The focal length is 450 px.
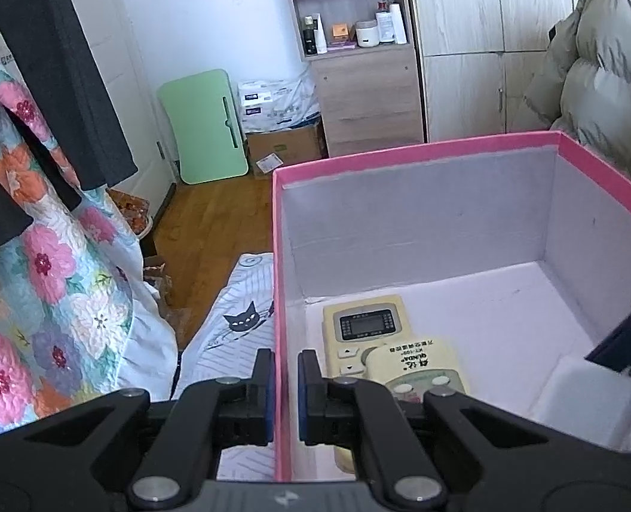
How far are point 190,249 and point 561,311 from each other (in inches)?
68.17

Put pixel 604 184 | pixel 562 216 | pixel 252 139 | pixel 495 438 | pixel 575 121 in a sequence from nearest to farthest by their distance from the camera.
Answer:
pixel 495 438
pixel 604 184
pixel 562 216
pixel 575 121
pixel 252 139

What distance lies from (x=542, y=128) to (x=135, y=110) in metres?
1.812

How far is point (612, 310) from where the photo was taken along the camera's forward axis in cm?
24.3

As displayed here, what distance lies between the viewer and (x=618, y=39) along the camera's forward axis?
0.728 m

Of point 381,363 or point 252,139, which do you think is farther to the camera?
point 252,139

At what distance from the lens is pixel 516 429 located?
0.239ft

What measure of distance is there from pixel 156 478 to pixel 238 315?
0.938 feet

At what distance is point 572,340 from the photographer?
26.8 centimetres

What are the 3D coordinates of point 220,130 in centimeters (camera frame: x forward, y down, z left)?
(229.4, -67.3, 50.1)

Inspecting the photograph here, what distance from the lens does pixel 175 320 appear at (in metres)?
1.500

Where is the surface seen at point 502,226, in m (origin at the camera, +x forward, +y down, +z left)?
(0.318, -0.022, -0.142)

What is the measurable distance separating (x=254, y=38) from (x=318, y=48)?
39.1 centimetres

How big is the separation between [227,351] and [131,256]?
3.056ft

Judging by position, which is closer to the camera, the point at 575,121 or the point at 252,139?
the point at 575,121

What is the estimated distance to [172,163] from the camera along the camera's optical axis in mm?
2408

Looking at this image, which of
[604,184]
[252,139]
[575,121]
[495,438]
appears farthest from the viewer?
[252,139]

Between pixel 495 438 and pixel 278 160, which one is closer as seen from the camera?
pixel 495 438

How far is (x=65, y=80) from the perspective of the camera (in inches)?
27.29

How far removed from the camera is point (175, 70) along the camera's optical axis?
2.120 m

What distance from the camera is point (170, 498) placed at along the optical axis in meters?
0.055

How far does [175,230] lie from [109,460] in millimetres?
2074

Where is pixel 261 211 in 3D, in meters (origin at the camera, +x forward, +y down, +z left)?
(2.039, -0.205, 0.247)
